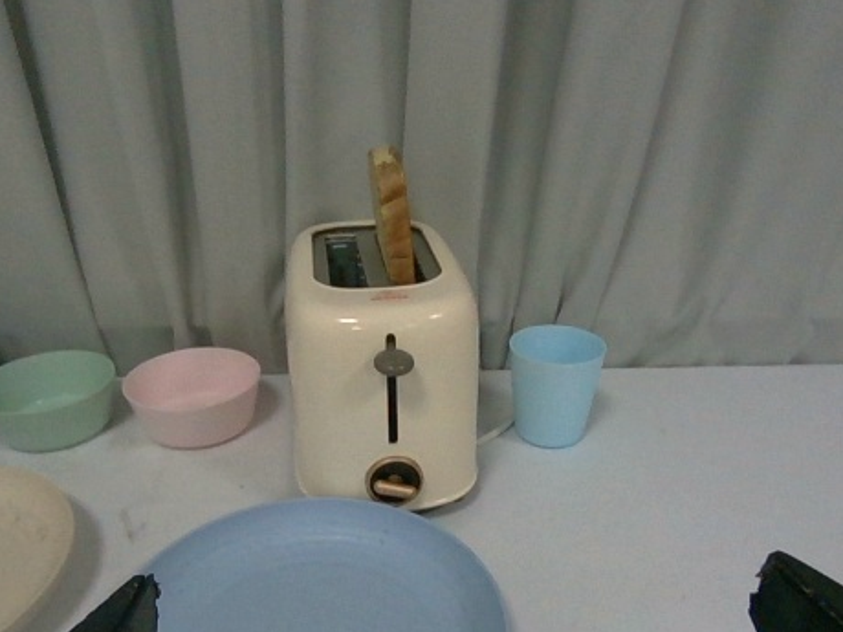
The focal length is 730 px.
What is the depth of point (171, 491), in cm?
56.6
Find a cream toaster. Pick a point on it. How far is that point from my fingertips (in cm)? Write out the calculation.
Where the fingertips would meet: at (424, 579), depth ≈ 10.0 cm
Cream toaster: at (385, 356), depth ≈ 44.5 cm
Forward = object depth − fingertip depth = 44.5 − 10.0 = 34.5 cm
Right of the fingertips ≈ 0.3 cm
Down from the fingertips ≈ -5.9 cm
Total distance = √(forward² + right² + down²) = √(34.5² + 0.3² + (-5.9)²) = 35.0 cm
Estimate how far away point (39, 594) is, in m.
0.425
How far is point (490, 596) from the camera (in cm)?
42.8
